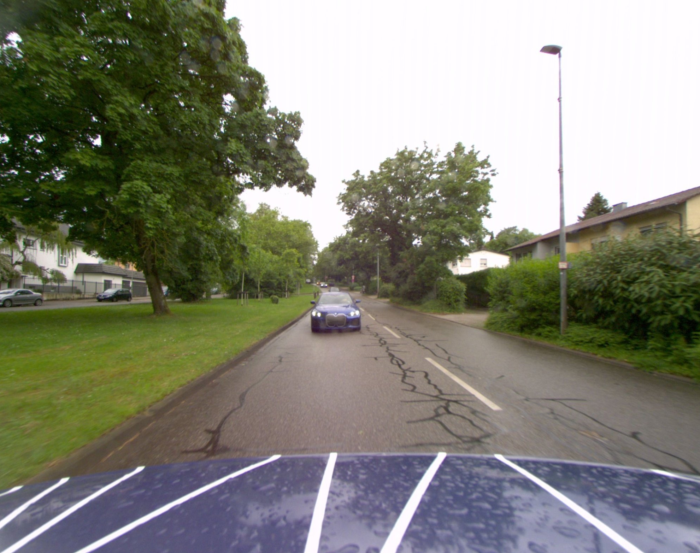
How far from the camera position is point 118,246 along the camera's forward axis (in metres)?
16.0

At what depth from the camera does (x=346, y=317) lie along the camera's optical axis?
12220mm

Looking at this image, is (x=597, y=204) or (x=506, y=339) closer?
(x=506, y=339)

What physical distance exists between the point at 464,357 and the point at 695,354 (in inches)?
157

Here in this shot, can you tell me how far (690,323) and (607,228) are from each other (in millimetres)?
27367

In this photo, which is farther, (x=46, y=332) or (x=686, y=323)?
(x=46, y=332)

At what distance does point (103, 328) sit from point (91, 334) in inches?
52.0

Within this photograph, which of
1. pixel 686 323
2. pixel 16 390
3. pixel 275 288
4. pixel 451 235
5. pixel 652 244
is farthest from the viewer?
pixel 275 288

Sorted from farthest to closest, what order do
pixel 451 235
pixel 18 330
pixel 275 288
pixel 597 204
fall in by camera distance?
pixel 597 204 → pixel 275 288 → pixel 451 235 → pixel 18 330

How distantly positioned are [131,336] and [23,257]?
39.1m

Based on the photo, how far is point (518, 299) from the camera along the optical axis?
1113 centimetres

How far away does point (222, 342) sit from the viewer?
9043 millimetres

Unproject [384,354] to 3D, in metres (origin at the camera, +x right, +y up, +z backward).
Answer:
(0.84, -2.00, -8.12)

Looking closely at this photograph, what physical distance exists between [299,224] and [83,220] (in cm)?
5541

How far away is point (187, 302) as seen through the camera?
2691cm

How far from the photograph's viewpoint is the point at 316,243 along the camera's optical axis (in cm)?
6648

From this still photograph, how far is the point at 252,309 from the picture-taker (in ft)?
70.7

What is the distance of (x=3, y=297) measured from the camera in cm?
2149

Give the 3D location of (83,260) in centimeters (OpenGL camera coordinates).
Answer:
(-3755, 225, -4357)

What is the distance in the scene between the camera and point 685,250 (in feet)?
24.4

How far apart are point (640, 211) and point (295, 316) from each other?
28186 millimetres

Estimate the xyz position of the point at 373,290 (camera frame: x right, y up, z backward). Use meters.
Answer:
(3.72, -2.48, -53.79)

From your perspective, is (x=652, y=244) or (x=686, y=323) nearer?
(x=686, y=323)
